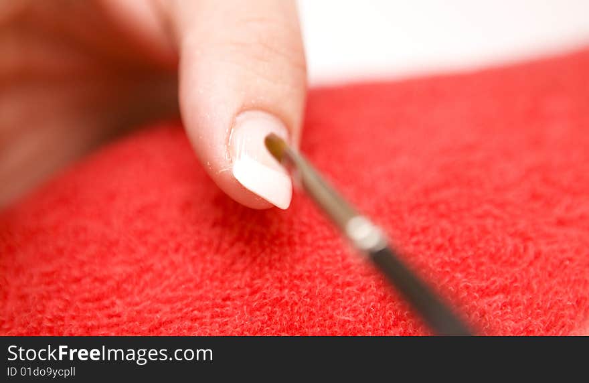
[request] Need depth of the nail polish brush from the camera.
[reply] Measured from the camera, the nail polish brush is 123 mm away.
